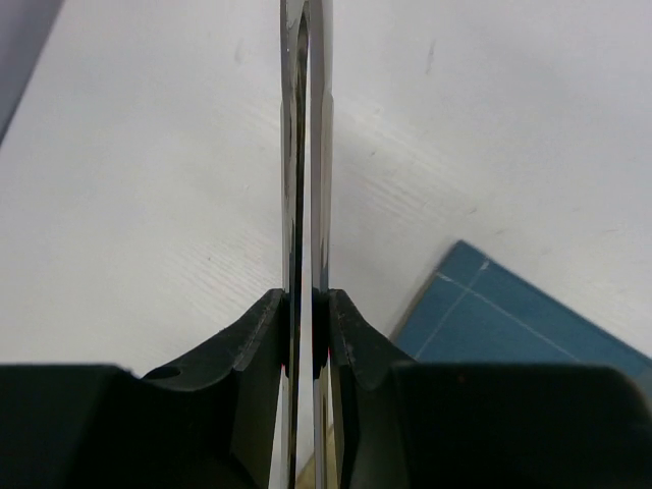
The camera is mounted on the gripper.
**Give the depth of the surface at (x=193, y=303) relative to the camera. Spell it out.**
ten inches

**How far from the camera would you say the surface at (x=124, y=171) is? Spell it out.**
nine inches

**Who's farther from the camera here, the surface at (x=106, y=467) or the surface at (x=382, y=113)?**
the surface at (x=382, y=113)

**So how far away from us is the surface at (x=371, y=100) in this picture? Spell it out.**
nine inches

**Checking: how far is the surface at (x=525, y=229) from my camera right now? Spell it out.**
nine inches

**Estimate the distance from the camera to the surface at (x=106, y=129). Spell it out.**
nine inches

**How long would a straight line from the surface at (x=525, y=229) to the surface at (x=106, y=129) be? Spell it out.**
ten inches

